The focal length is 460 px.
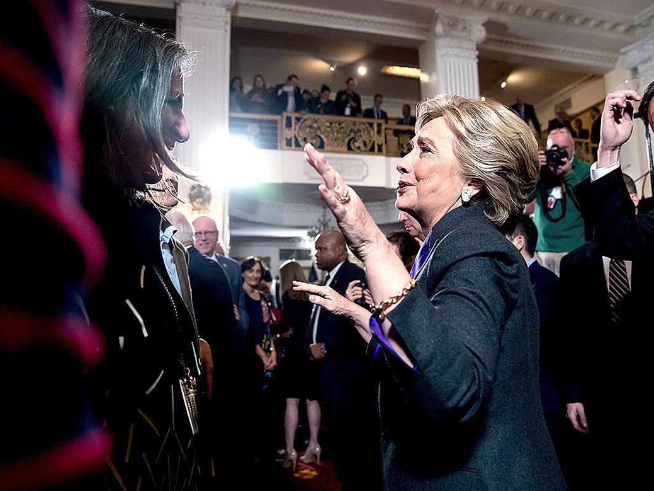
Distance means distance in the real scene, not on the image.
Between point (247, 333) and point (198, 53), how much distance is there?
506 cm

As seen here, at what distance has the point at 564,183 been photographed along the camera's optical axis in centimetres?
329

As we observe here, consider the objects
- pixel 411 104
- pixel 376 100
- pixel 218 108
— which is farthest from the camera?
pixel 411 104

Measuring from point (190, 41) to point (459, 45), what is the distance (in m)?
4.66

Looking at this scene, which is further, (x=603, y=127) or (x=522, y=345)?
(x=603, y=127)

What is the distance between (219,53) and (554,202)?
5657 mm

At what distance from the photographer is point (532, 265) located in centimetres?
236

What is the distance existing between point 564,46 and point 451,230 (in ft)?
34.8

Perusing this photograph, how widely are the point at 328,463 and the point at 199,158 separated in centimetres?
446

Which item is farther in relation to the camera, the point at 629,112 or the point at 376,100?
the point at 376,100

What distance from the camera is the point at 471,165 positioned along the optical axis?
1109 millimetres

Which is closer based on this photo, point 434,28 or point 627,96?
point 627,96

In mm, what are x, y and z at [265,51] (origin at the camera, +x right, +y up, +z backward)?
(-1456, 4659, -11151)

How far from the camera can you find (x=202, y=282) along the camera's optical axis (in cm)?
188

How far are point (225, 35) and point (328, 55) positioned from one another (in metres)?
4.82

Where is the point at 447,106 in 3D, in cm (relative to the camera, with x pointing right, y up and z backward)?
(31, 36, -118)

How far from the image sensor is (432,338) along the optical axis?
707 millimetres

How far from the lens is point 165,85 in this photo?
3.11ft

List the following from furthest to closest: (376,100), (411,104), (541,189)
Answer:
1. (411,104)
2. (376,100)
3. (541,189)

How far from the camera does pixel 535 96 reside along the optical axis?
13444 mm

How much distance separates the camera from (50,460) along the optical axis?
37 cm

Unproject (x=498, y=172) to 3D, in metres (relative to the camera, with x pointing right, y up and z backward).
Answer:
(0.43, 0.18, -1.11)

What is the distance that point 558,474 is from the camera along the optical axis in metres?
0.98
